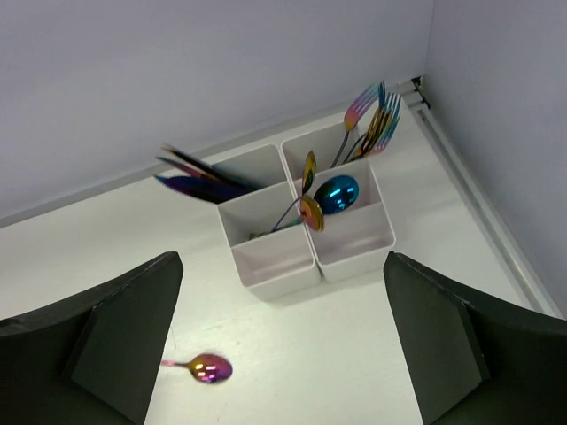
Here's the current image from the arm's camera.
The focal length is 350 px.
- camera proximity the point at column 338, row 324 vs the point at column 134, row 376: point at column 134, row 376
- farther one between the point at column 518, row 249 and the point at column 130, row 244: point at column 130, row 244
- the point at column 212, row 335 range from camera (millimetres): 469
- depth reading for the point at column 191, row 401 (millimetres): 435
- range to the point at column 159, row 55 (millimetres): 485
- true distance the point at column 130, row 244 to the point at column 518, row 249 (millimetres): 568
